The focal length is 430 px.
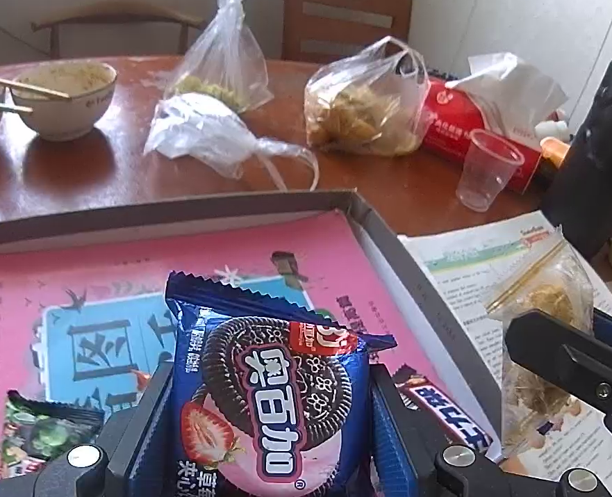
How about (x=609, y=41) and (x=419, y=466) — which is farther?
(x=609, y=41)

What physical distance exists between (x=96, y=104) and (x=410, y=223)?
1.095 ft

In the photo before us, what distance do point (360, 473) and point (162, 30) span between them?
1346mm

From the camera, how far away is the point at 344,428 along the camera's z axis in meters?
0.095

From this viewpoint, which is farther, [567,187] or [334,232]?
[567,187]

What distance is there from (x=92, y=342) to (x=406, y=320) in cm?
20.6

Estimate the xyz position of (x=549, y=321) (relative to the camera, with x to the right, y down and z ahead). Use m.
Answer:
(0.075, 0.022, 0.116)

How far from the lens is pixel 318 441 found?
93 millimetres

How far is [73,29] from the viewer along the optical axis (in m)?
1.007

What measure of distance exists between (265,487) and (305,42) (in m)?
1.278

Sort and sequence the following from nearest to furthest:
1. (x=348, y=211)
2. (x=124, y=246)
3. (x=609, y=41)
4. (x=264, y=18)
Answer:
(x=124, y=246) < (x=348, y=211) < (x=609, y=41) < (x=264, y=18)

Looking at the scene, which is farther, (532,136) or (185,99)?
(532,136)

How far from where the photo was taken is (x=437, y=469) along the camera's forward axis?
0.073m

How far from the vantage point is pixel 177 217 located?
29.7cm

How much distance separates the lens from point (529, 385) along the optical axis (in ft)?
0.454

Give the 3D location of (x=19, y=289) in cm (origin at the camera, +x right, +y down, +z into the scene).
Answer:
(-18.4, 2.5, 23.2)

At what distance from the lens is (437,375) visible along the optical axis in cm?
26.2

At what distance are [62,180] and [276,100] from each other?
31.7 cm

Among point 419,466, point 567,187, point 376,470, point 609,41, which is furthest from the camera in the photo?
point 609,41

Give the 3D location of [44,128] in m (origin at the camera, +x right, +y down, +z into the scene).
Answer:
(-0.260, -0.123, 0.361)

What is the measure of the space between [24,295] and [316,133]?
1.149 ft

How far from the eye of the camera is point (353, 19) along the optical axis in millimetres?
1200

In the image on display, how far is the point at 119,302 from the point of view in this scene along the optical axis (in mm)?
250
